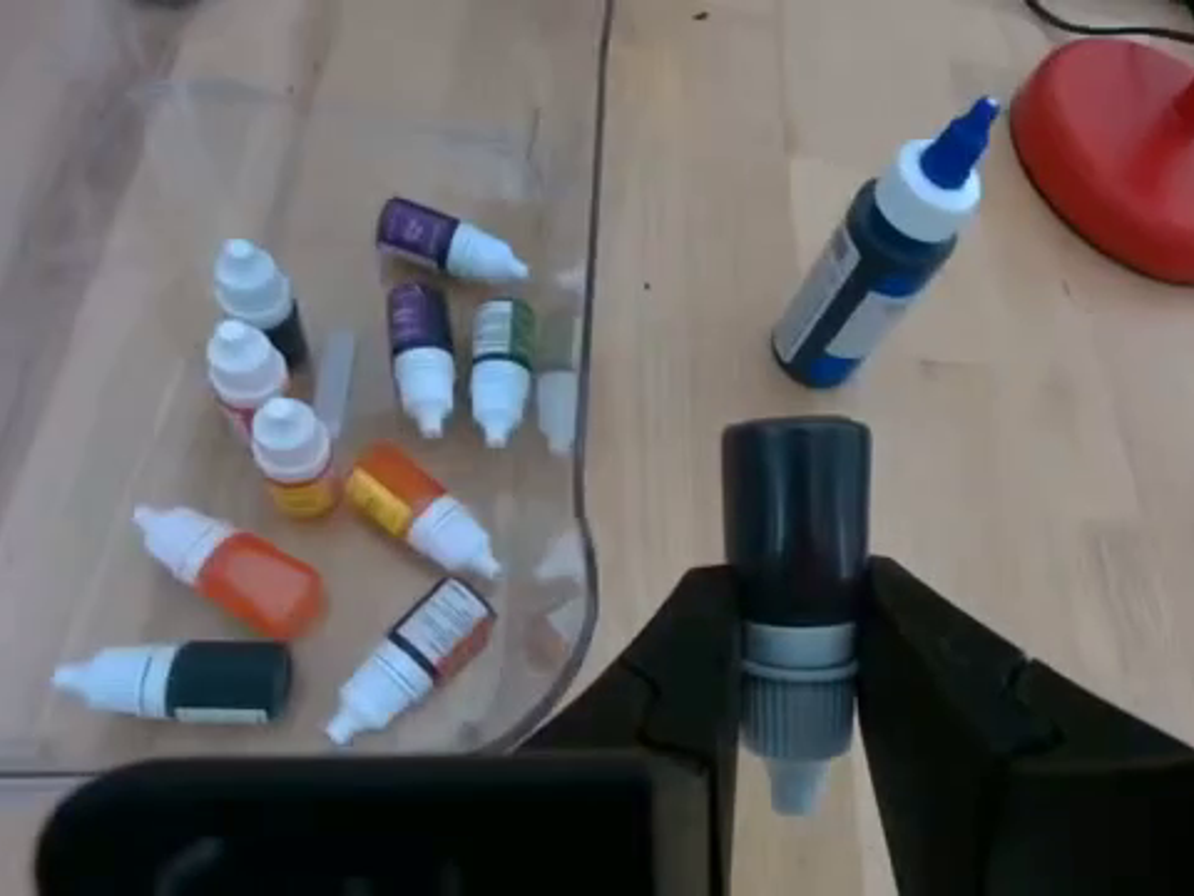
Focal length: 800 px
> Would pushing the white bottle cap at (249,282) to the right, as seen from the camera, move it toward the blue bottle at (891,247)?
Yes
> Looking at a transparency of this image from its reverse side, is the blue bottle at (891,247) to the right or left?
Left
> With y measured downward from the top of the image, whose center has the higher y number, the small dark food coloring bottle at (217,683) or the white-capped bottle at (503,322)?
The small dark food coloring bottle
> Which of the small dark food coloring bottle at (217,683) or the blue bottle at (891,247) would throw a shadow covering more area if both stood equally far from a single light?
The blue bottle
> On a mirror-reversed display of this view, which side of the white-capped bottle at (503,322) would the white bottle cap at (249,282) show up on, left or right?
Right
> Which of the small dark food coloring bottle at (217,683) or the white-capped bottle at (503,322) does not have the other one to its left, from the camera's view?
The small dark food coloring bottle
